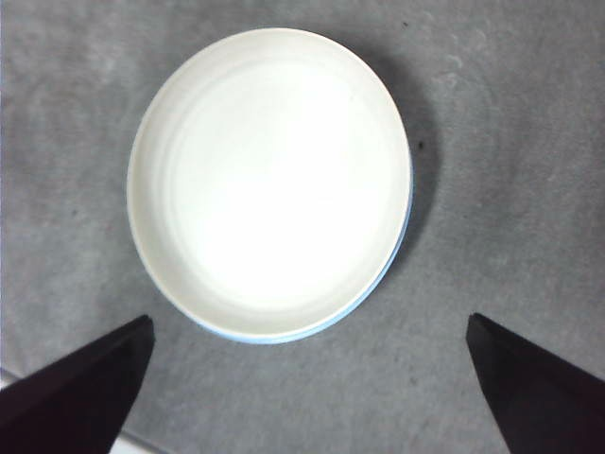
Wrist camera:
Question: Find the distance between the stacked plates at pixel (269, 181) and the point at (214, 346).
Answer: Roughly 12.9 centimeters

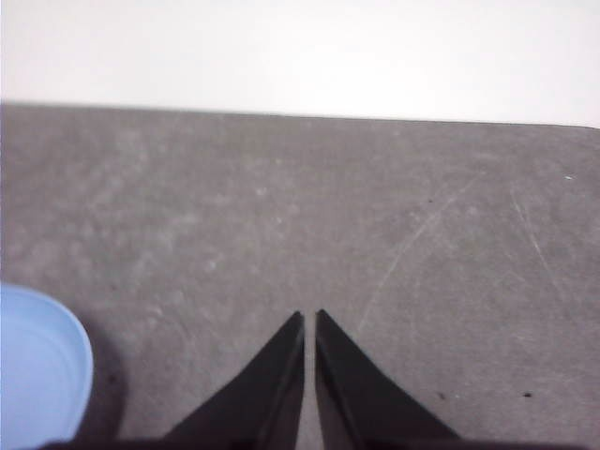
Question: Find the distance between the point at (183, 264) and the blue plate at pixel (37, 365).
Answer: Roughly 12.5 centimeters

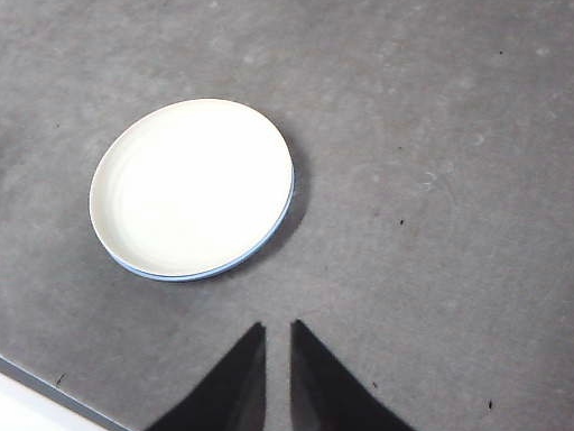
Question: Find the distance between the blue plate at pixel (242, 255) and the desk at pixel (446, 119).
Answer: Roughly 25.0 centimeters

